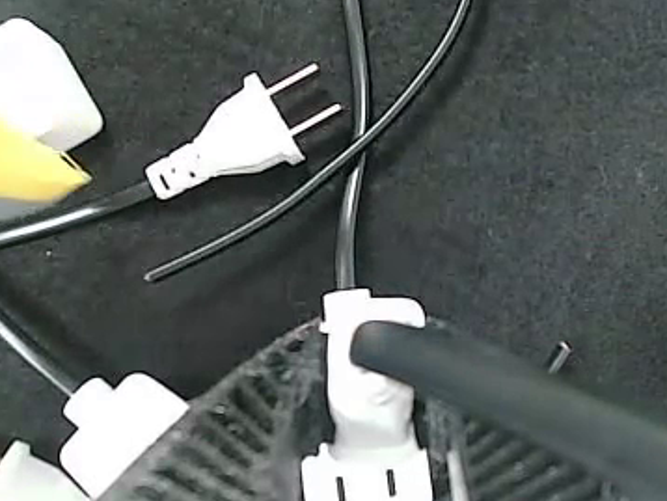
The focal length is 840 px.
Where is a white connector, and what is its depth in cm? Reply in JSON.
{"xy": [118, 419], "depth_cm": 19.8}
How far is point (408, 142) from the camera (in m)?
0.23
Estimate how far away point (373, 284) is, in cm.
22.2
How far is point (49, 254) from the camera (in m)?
0.22
